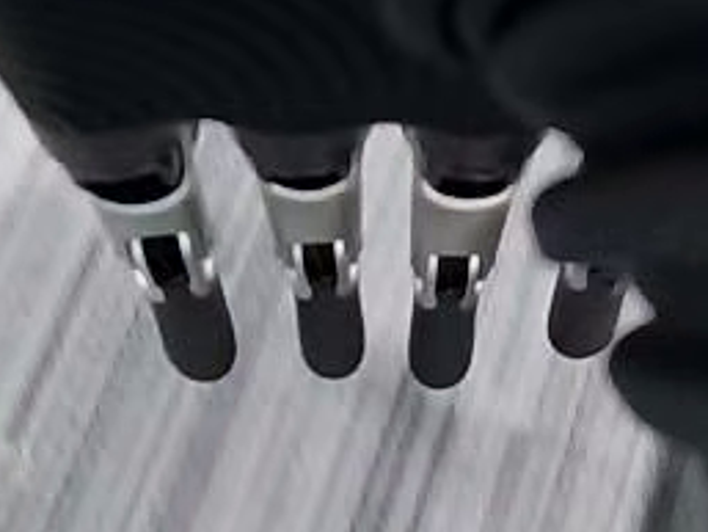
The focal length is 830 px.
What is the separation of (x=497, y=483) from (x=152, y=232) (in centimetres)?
42.9

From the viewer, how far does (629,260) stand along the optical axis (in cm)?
6.7

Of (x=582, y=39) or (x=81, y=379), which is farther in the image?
(x=81, y=379)

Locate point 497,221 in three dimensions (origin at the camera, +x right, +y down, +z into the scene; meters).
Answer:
(0.025, -0.007, 0.150)

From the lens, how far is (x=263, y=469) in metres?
0.511

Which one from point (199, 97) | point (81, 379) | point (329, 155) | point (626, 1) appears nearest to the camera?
point (626, 1)

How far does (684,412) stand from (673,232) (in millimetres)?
15

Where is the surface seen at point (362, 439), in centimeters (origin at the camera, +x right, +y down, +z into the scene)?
(0.5, 11.1, 52.2)

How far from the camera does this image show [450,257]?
0.157 meters

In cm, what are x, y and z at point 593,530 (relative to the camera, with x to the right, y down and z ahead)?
(15.6, 17.0, 51.6)

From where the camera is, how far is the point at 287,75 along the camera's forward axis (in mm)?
85

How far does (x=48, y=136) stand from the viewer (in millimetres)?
103

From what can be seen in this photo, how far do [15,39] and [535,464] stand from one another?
19.27 inches

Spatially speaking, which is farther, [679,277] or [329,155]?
[329,155]

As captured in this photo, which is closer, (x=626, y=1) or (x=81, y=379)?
(x=626, y=1)

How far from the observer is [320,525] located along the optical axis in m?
0.504

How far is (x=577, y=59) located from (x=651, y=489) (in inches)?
20.54

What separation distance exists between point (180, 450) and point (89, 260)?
13.3 cm

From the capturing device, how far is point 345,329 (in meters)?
0.182

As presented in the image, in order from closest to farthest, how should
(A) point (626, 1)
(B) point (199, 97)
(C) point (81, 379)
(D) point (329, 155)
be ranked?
(A) point (626, 1) → (B) point (199, 97) → (D) point (329, 155) → (C) point (81, 379)

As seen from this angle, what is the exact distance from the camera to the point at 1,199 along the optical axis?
0.547 m

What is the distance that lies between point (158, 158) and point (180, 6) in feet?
0.138

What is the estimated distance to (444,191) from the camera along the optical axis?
143 mm
